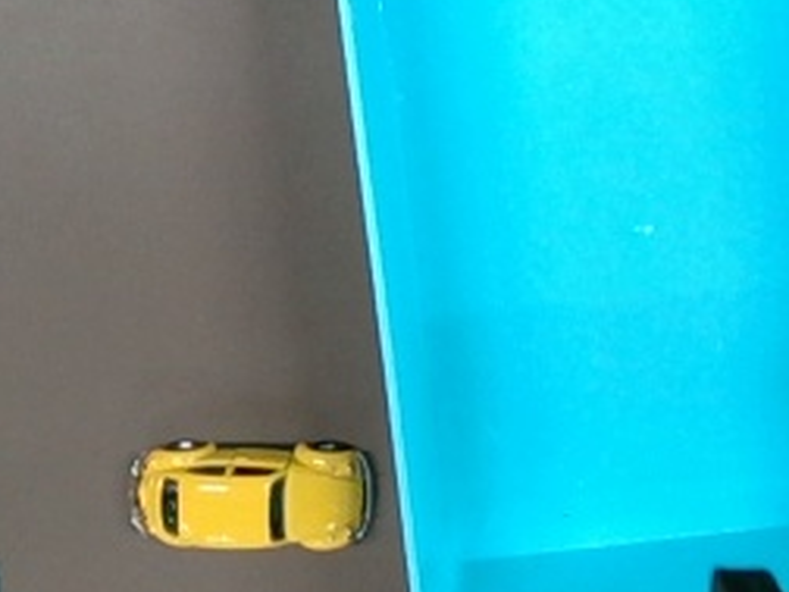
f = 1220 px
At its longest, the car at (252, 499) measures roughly 113 mm.
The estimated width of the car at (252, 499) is 46 mm.
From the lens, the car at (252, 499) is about 552 mm away.
